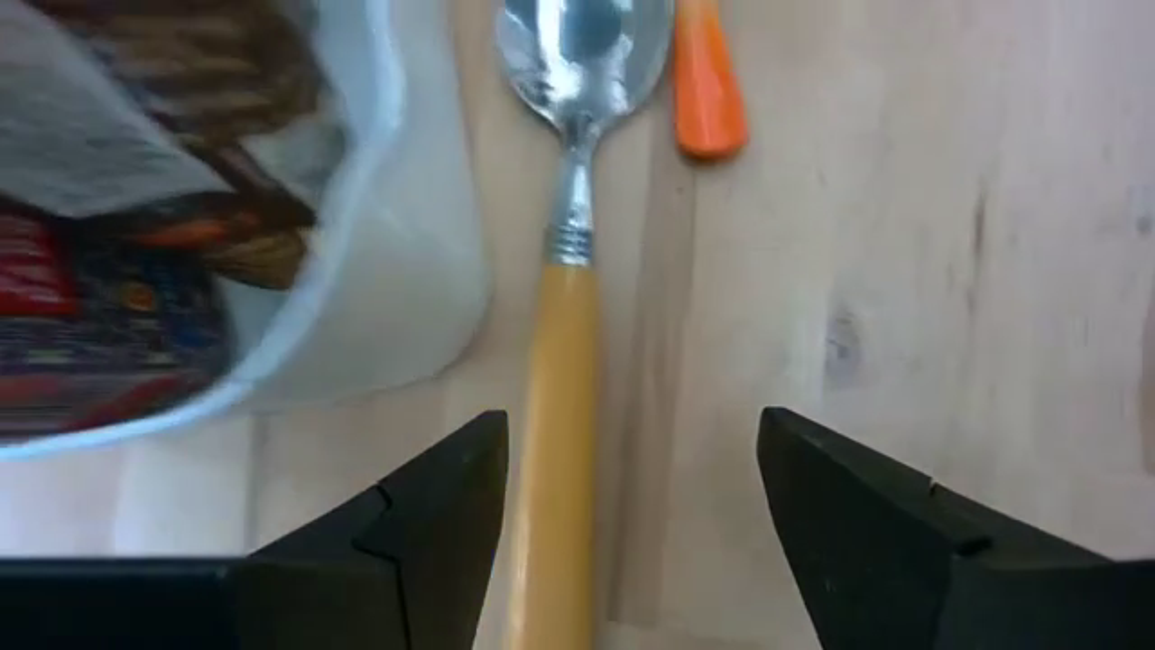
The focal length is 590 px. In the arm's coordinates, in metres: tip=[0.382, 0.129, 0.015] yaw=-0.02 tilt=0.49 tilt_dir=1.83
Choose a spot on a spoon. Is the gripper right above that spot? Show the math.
Spoon: pixel (583, 47)
Spot straight below the gripper: (644, 426)
Gap right in the image ≈ -0.011 m
Gap up in the image ≈ 0.087 m
Image right, in the arm's axes = (cos(yaw), sin(yaw)) = (cos(-0.02), sin(-0.02)) = (1.000, -0.020)
Image up, in the arm's axes = (-sin(yaw), cos(yaw)) = (0.020, 1.000)
Move = gap right × image right + gap up × image up = -0.011 × (1.000, -0.020) + 0.087 × (0.020, 1.000) = (-0.009, 0.087) m
Goal = tip + move = (0.382, 0.129) + (-0.009, 0.087) = (0.373, 0.216) m
Distance to move = √((-0.009)² + 0.087²) = 0.087 m
Lined up (within 0.02 m)? 0.087 ≥ 0.02, so no
